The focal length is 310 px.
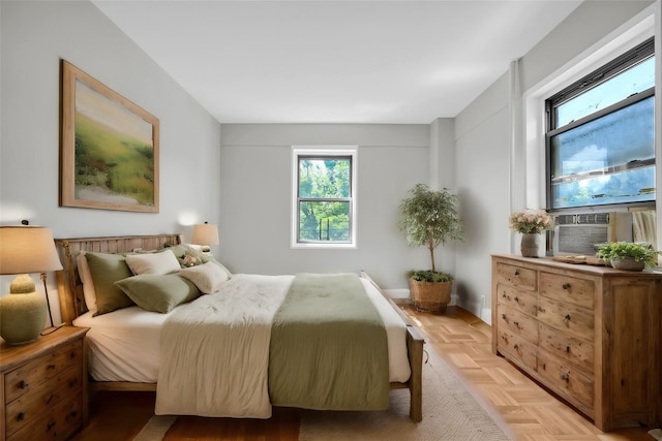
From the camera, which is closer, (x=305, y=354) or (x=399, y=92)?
(x=305, y=354)

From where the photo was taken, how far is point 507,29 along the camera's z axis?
2557mm

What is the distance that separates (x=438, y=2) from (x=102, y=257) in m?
2.99

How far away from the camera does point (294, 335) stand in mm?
1812

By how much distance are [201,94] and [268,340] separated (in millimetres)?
3269

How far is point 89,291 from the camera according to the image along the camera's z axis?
80.1 inches

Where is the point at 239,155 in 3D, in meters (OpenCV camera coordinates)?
(-1.45, -1.03, 4.88)

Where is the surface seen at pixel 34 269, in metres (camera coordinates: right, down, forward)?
(-1.45, 0.24, 1.51)

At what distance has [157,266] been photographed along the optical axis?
238cm

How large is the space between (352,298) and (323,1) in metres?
2.24

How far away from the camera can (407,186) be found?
4.88m

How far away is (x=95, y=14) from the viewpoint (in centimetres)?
229

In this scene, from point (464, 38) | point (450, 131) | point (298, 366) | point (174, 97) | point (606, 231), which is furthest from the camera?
point (450, 131)

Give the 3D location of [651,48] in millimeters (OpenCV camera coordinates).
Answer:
(2071, -1117, 1989)

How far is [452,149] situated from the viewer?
4.68 metres

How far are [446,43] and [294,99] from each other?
1.91m

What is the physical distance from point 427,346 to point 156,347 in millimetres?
2383

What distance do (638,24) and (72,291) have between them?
3.99 meters

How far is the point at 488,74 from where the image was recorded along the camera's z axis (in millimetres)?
3344

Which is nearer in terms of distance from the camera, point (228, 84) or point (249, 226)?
point (228, 84)

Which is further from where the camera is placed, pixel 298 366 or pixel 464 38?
pixel 464 38

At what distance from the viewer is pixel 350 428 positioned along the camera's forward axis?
185cm

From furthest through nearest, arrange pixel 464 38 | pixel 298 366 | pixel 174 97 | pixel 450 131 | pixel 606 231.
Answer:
pixel 450 131
pixel 174 97
pixel 464 38
pixel 606 231
pixel 298 366
